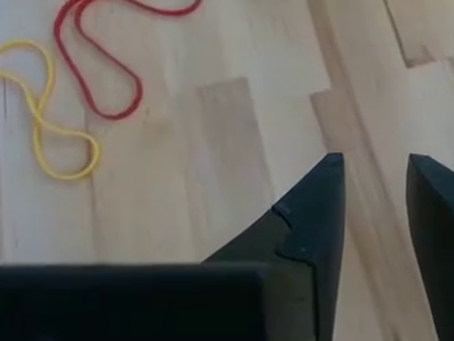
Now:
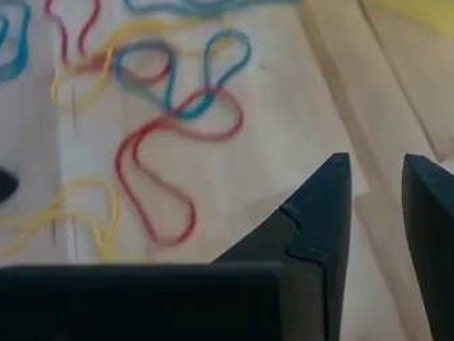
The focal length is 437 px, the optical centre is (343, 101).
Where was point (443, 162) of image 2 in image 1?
[412, 67]
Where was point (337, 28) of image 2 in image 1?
out of view
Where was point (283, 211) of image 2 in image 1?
on the gripper
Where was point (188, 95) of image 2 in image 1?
out of view
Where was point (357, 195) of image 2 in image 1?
[317, 91]
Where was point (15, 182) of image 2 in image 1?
out of view
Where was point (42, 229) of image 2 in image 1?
out of view
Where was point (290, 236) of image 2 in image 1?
on the gripper
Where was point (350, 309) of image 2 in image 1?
hidden
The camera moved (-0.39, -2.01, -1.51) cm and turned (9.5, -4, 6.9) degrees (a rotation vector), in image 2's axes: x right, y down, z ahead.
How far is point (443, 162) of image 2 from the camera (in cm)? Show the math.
Same point in image 1: (412, 67)
Lens distortion: small
Without the rotation = (412, 67) rotated by (-9.5, 4, -6.9) degrees = (443, 129)
Disparity in y = 129 − 162 = -33 px
Pixels from centre = 129 − 101 = 28 px
Depth = (focal length × move down − pixels from centre × move ahead) ÷ disparity = (437 × (-2.01) − 28 × (-1.51)) ÷ (-33) = (-878.37 − (-42.28)) ÷ (-33) = -836.09 ÷ (-33) = 25.3 cm
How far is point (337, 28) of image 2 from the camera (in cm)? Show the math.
Same point in image 1: out of view, so can't triangulate
Depth by eye ≈ 30.8 cm
